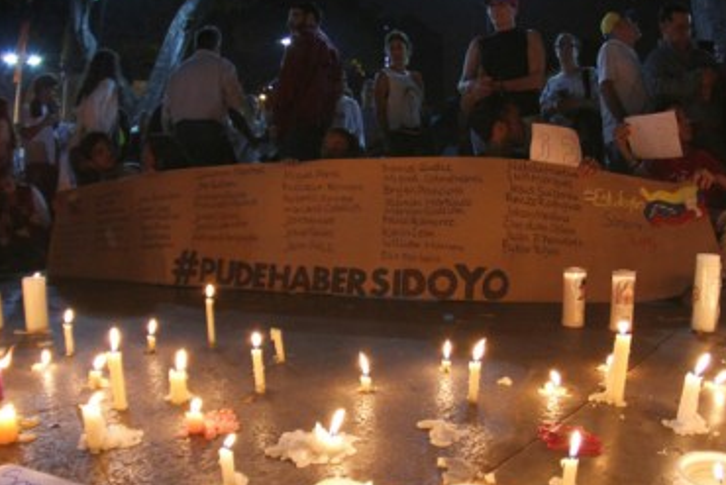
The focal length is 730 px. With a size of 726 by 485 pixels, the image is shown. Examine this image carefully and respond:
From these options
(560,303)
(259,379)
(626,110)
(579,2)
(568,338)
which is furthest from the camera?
(579,2)

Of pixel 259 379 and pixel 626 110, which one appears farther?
pixel 626 110

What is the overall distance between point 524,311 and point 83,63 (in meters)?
13.1

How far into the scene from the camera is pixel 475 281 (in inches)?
217

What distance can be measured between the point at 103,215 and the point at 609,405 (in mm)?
5238

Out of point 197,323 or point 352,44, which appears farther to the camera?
point 352,44

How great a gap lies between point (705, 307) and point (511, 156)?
99.5 inches

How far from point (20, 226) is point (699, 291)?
704cm

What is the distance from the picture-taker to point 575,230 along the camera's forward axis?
533 centimetres

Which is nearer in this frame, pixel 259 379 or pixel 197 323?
pixel 259 379

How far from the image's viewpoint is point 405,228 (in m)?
5.70

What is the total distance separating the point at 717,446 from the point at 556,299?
256 cm

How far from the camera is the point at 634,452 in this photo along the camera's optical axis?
280 cm

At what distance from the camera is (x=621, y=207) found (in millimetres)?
5265

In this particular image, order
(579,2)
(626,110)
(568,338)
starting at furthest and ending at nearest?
1. (579,2)
2. (626,110)
3. (568,338)

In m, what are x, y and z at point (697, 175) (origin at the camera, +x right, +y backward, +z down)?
(2.52, -5.42, -0.50)

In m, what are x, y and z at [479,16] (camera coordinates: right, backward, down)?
(3.22, -20.08, -6.18)

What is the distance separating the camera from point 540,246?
17.7 feet

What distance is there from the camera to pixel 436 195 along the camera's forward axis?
5609 mm

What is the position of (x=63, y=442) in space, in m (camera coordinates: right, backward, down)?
(-1.25, -3.08, 0.84)

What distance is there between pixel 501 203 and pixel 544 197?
0.32 meters

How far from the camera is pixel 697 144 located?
5933mm

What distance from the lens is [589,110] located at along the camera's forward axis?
7.05 meters
